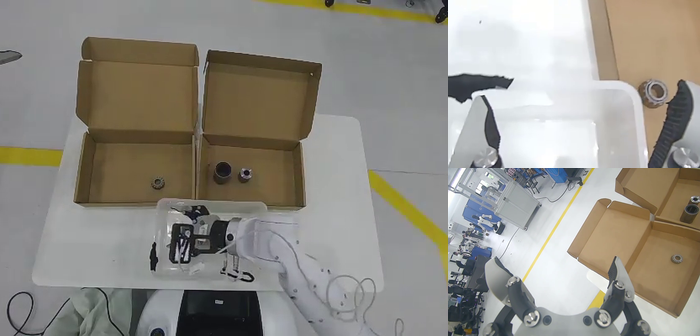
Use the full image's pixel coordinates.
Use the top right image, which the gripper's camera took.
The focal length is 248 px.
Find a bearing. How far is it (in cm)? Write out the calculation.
Position in the image: (653, 92)
Edges: (648, 80), (659, 106)
Apparent size = sqrt((659 - 648)^2 + (106 - 80)^2) = 28 px
True size ≈ 3.6 cm
Distance = focal length * true size / apparent size = 248 * 3.6 / 28 = 31.9 cm
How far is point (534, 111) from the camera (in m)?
0.290
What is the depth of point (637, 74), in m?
0.334
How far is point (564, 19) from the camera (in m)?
0.343
